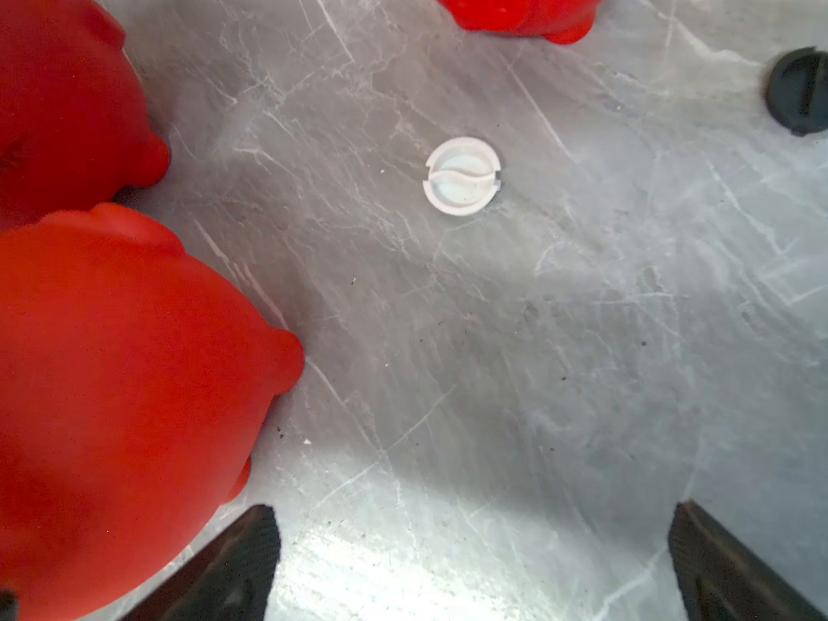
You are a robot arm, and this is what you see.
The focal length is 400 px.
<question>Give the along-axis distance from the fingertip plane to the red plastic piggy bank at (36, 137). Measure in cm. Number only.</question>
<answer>10.7</answer>
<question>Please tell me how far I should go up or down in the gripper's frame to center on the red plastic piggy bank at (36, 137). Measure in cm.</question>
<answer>up: 7.0</answer>
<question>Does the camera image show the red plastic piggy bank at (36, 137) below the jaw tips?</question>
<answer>no</answer>
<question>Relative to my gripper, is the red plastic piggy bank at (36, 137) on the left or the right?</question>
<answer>left</answer>
